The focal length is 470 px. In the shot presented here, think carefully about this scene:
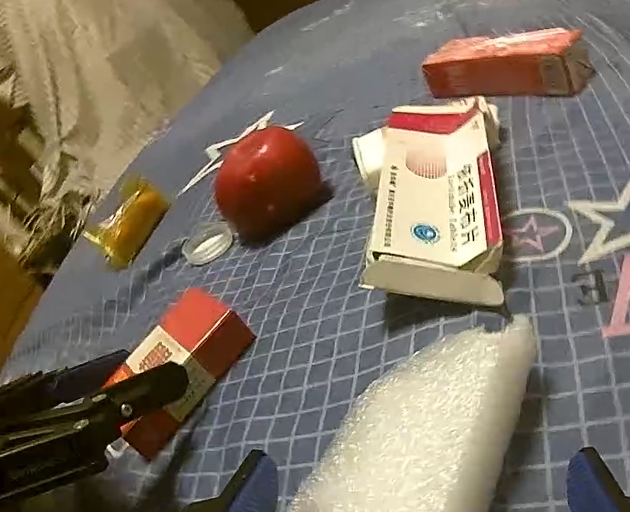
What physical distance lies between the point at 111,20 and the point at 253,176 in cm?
156.8

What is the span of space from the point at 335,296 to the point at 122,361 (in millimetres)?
131

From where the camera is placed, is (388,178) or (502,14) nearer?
(388,178)

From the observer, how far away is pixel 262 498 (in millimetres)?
101

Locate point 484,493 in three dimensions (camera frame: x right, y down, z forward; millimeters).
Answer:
(43, 62, 106)

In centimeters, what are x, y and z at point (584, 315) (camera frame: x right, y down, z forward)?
(10.0, 2.0, 15.6)

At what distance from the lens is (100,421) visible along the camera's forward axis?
155 mm

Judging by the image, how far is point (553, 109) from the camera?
0.277 metres

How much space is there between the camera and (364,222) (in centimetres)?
28.2

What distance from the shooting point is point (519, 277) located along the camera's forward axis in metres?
0.185

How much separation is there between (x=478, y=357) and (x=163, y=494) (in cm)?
16.1

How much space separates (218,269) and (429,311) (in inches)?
7.11

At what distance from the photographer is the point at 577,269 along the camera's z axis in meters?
0.174

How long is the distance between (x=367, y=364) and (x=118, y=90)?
1481 millimetres

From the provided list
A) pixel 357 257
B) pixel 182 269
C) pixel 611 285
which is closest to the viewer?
pixel 611 285

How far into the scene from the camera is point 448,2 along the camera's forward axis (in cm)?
61.9

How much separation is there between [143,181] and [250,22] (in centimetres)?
235.8

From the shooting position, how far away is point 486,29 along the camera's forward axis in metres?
0.459

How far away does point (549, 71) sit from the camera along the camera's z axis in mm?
285

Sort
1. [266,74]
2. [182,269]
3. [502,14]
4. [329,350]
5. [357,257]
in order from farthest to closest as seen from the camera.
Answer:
[266,74] > [502,14] > [182,269] > [357,257] > [329,350]

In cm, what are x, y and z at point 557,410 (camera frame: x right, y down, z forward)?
(7.9, 5.0, 13.4)

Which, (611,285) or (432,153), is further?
(432,153)

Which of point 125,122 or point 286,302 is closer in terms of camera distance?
point 286,302
